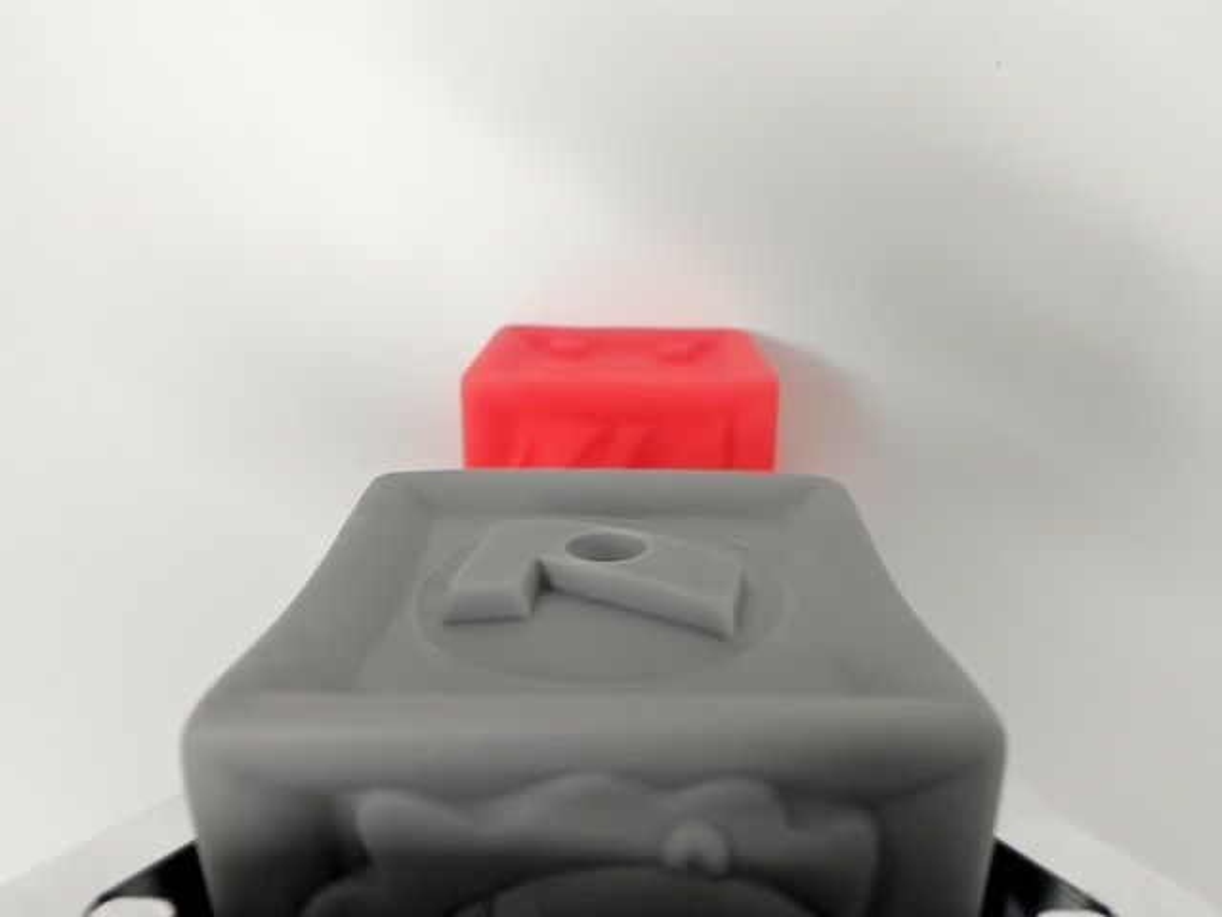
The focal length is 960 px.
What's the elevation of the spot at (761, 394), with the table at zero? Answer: 49 mm
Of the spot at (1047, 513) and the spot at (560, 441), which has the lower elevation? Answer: the spot at (1047, 513)
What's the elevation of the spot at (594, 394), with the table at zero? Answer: 50 mm
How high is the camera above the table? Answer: 211 mm
